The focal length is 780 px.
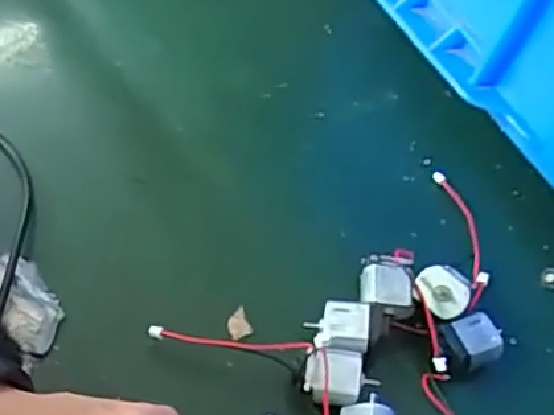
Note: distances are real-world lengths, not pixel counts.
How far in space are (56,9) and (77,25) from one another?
0.01 metres

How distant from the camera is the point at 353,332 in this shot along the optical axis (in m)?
0.28

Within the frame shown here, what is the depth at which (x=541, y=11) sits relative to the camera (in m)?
0.30

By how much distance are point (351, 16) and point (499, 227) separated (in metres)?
0.12

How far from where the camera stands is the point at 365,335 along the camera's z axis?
0.928 feet

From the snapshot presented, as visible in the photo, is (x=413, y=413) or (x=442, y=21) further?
(x=442, y=21)

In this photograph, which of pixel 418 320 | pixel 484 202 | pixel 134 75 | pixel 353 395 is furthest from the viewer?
pixel 134 75

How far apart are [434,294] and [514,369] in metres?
0.04

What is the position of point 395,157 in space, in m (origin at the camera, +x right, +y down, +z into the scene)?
(0.050, -0.021, 0.345)

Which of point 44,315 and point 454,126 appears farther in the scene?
point 454,126

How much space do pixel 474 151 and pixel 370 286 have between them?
3.34 inches

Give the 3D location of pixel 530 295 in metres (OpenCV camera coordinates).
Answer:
(0.097, 0.034, 0.317)

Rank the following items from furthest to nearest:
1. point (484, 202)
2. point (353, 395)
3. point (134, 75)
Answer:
point (134, 75) > point (484, 202) > point (353, 395)

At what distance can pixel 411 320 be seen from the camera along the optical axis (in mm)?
301

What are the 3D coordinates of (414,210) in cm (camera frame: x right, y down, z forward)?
(5.6, 0.2, 33.3)

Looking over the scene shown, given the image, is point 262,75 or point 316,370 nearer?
point 316,370

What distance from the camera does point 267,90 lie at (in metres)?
0.36

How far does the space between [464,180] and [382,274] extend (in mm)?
66

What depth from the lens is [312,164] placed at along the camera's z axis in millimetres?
352

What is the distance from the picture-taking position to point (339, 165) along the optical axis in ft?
1.15

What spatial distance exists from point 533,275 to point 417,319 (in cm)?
5.4

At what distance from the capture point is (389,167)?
34.3 cm

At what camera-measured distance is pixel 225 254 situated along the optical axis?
37.0 centimetres
